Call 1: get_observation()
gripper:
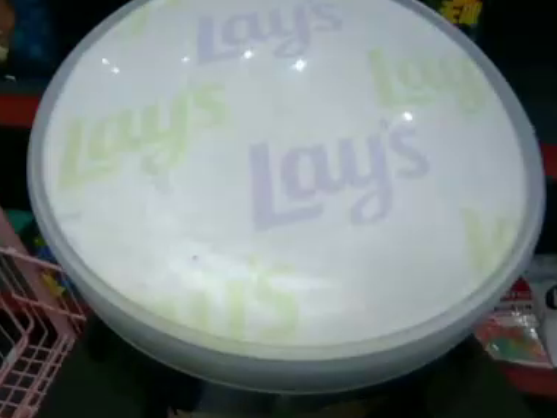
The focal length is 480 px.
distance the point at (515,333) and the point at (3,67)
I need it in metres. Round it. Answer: That's roughly 0.94 metres.
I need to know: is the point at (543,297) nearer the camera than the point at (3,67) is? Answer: No
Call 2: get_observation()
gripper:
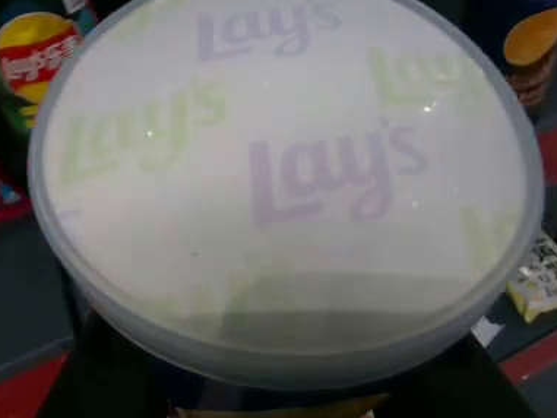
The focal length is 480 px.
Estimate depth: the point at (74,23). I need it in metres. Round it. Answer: The point at (74,23) sits about 0.23 metres away.
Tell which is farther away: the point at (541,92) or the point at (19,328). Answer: It's the point at (541,92).
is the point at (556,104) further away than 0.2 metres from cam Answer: Yes
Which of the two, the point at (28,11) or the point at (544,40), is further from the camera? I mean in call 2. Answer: The point at (544,40) is more distant.
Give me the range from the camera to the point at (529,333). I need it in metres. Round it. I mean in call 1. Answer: It's 0.88 metres away.
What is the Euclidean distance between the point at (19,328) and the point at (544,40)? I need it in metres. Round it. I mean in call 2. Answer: approx 0.41 metres
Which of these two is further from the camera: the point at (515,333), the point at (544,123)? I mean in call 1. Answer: It's the point at (515,333).
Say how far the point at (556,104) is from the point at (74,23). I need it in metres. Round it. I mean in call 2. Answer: About 0.38 metres apart.
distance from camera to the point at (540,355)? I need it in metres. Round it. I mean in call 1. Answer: About 0.86 metres from the camera.
